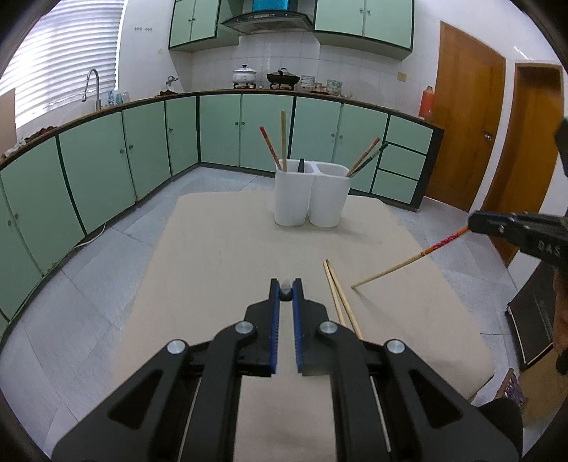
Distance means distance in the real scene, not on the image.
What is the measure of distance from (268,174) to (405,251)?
1661mm

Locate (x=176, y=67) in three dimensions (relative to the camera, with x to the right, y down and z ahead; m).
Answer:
(-1.223, -1.863, 1.695)

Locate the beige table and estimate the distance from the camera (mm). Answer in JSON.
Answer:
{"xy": [227, 263], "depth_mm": 356}

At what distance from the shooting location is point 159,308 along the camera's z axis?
266 mm

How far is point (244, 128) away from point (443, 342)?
192.7cm

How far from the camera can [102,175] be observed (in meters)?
0.980

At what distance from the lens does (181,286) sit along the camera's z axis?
30.5cm

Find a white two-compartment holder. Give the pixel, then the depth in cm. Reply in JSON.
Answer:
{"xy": [311, 192], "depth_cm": 41.6}

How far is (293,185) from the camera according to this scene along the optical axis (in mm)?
395

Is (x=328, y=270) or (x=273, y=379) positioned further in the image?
(x=328, y=270)

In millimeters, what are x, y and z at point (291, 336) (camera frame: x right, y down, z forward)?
(8, 133, 260)

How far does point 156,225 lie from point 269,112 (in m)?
1.218

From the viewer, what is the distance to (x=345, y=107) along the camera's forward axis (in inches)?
55.03

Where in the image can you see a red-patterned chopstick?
[408,261]

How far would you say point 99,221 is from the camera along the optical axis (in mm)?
1058

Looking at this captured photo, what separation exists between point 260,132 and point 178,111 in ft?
2.472

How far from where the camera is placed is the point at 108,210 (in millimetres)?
1103

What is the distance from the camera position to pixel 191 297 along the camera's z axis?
29.1 cm

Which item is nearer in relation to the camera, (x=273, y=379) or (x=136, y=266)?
(x=273, y=379)

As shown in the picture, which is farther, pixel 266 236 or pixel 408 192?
pixel 408 192
